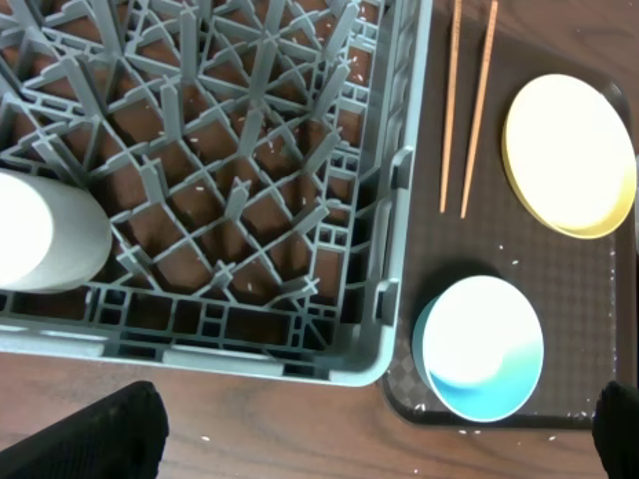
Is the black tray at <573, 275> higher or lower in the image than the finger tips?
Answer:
The black tray at <573, 275> is higher in the image.
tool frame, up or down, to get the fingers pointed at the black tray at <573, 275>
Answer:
In the tool frame, pointing straight at the black tray at <573, 275> requires the gripper to move down.
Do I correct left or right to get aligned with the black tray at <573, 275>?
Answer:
Right, I think.
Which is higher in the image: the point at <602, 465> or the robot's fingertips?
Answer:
The robot's fingertips are higher in the image.
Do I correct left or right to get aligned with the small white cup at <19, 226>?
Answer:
Left, I think.
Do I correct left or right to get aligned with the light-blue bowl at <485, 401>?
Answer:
Right, I think.
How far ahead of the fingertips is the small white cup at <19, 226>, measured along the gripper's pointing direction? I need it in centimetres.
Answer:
13.4 cm from the fingertips.
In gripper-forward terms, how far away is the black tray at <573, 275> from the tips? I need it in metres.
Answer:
Roughly 0.348 m ahead of the tips.
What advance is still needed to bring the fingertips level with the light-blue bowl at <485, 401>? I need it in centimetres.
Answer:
Something like 22.2 cm.
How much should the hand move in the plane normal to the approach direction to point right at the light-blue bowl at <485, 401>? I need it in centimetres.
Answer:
Move the gripper 9.8 cm to the right and 22.0 cm down.
